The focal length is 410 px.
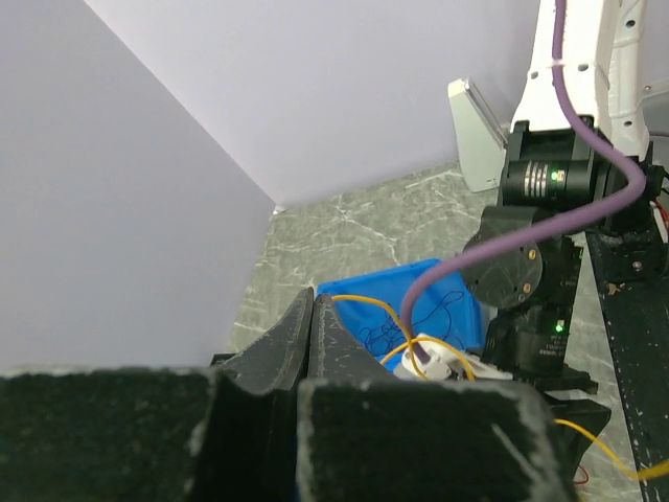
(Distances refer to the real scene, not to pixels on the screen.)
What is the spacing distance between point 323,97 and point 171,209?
388mm

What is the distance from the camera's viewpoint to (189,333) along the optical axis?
83.0 cm

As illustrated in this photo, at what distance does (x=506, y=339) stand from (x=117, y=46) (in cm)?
87.6

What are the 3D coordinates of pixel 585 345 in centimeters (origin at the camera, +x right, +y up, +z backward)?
(32.3, -11.7, -51.7)

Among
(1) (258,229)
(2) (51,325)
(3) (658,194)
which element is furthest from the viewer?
(1) (258,229)

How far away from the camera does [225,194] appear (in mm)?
982

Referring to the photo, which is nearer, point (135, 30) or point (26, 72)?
point (26, 72)

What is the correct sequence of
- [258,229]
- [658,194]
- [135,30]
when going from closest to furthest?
[658,194] → [135,30] → [258,229]

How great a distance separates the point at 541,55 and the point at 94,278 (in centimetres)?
70.5

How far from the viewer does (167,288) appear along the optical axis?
2.640 ft

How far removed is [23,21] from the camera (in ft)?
2.164

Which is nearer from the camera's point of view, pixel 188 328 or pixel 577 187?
pixel 577 187

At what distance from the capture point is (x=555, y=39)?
320mm

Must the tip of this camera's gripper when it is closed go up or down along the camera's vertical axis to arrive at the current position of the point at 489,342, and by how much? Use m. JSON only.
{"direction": "down", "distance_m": 0.058}

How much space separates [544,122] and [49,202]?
0.700 meters

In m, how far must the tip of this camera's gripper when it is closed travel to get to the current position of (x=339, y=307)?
0.554

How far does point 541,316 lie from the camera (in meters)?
0.314

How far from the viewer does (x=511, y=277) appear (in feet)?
0.885

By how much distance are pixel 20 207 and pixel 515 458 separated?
76.3 cm

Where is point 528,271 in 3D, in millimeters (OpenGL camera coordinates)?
(126, -11, -263)

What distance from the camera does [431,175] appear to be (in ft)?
2.831

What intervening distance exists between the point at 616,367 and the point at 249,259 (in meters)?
0.768

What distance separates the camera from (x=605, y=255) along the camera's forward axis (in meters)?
0.559

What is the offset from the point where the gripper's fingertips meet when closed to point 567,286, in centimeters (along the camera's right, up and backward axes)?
(18.7, -0.7, -16.5)

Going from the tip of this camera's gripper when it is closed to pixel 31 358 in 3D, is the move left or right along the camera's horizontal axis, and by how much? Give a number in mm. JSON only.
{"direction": "left", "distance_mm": 435}

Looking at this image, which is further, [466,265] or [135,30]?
[135,30]

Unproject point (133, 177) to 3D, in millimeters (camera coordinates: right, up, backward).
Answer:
(-384, 147, -781)
